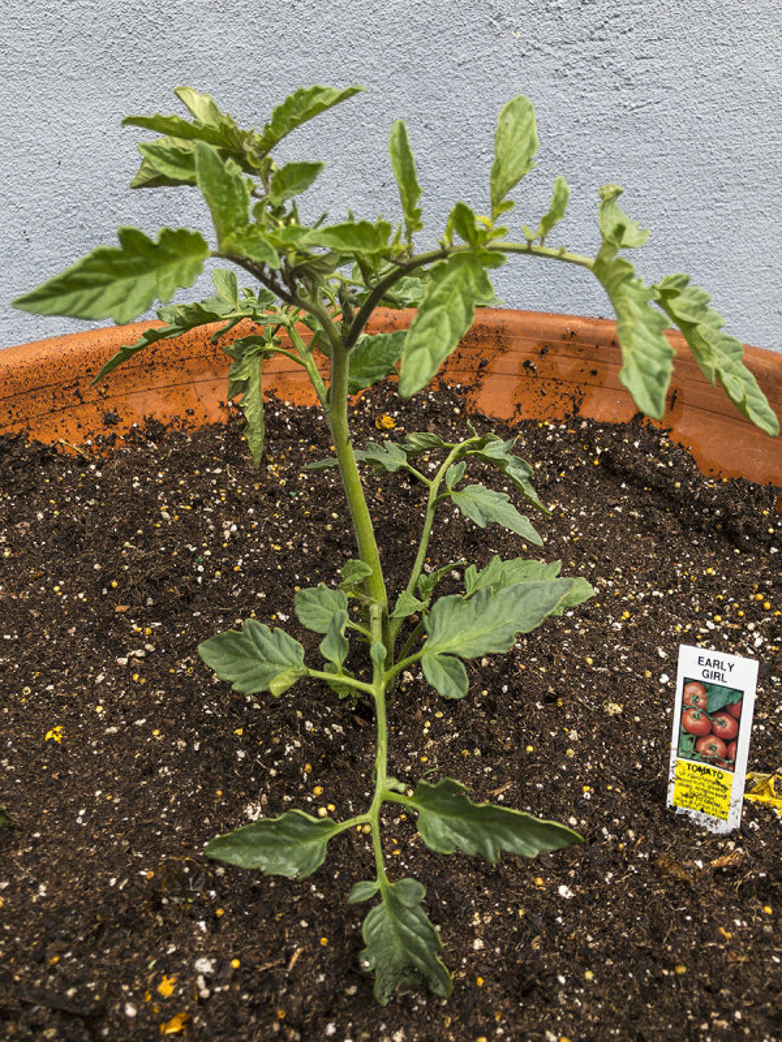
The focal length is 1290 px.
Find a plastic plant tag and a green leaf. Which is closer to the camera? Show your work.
Plastic plant tag: pixel (710, 736), depth ≈ 47.4 cm
Green leaf: pixel (634, 310), depth ≈ 35.4 cm
Compare the depths: 35.4 < 47.4
Closer: green leaf
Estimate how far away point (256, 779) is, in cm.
49.1
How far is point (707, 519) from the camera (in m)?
0.626
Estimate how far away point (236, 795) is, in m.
0.484
